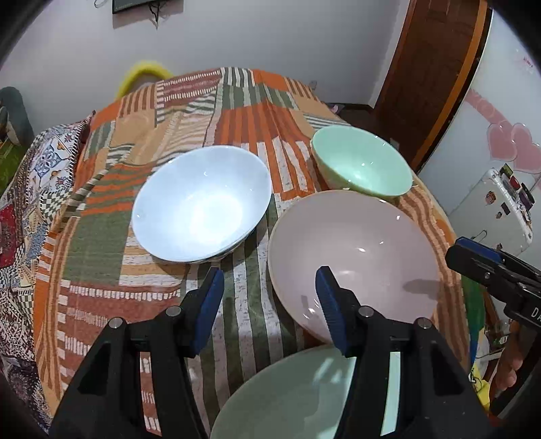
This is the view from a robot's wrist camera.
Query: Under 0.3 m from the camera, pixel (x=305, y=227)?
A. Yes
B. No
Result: A. Yes
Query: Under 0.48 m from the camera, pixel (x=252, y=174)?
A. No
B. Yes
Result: B. Yes
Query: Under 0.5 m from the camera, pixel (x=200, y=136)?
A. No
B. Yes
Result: B. Yes
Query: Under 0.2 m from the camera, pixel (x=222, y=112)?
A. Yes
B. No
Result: B. No
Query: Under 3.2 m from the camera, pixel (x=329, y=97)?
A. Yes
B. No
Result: A. Yes
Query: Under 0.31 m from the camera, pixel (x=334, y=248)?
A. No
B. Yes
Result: B. Yes
